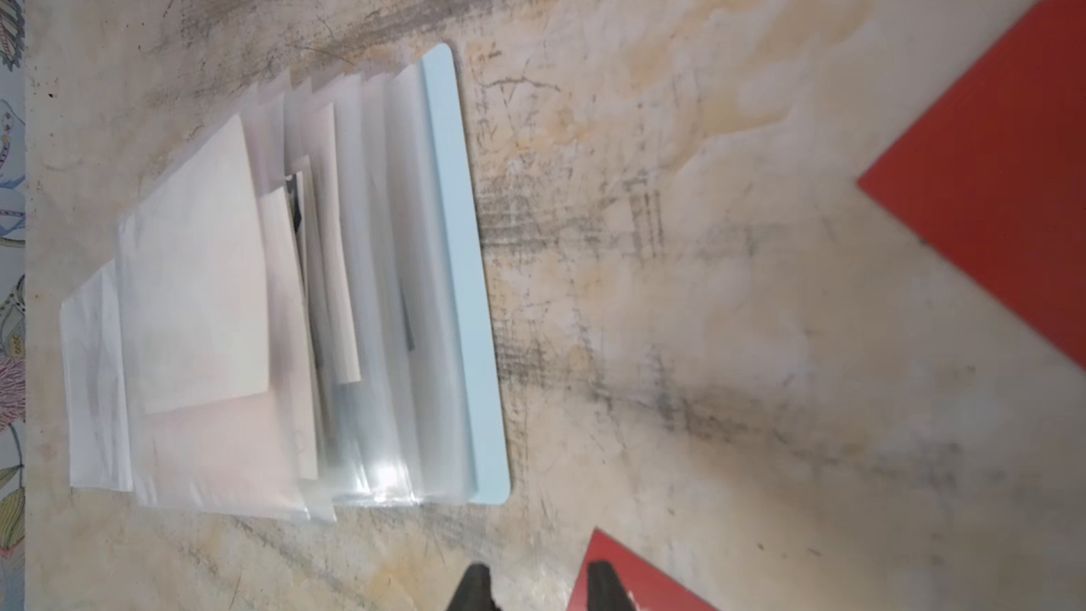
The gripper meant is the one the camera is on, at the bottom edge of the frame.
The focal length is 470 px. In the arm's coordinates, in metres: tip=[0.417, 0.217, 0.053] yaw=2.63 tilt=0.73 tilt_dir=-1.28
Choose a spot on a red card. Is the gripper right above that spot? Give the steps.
Red card: pixel (1056, 172)
Spot straight below the gripper: (618, 531)
Error right in the image ≈ 0.085 m
Error up in the image ≈ 0.078 m
Image right, in the arm's axes = (cos(yaw), sin(yaw)) = (cos(2.63), sin(2.63)) = (-0.872, 0.490)
Image up, in the arm's axes = (-sin(yaw), cos(yaw)) = (-0.490, -0.872)
Move = error right × image right + error up × image up = 0.085 × (-0.872, 0.490) + 0.078 × (-0.490, -0.872) = (-0.112, -0.026) m
Goal = tip + move = (0.417, 0.217) + (-0.112, -0.026) = (0.305, 0.191) m
Length of the move = √((-0.112)² + (-0.026)²) = 0.115 m
Lined up (within 0.02 m)? 0.115 ≥ 0.02, so no
